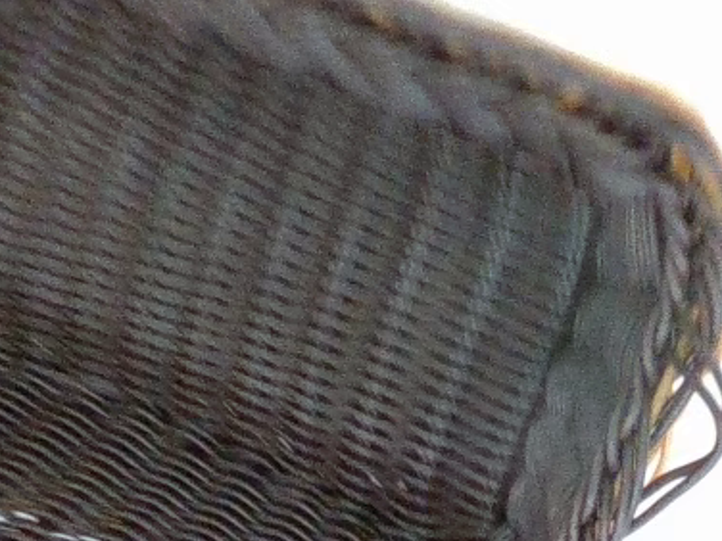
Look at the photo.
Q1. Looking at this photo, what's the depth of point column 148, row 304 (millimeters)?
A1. about 473 mm

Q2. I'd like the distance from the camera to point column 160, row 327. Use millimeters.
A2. about 473 mm

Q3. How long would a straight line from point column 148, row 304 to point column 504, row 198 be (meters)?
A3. about 0.150 m

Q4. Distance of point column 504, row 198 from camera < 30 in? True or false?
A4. true

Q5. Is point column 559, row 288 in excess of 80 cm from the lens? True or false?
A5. false

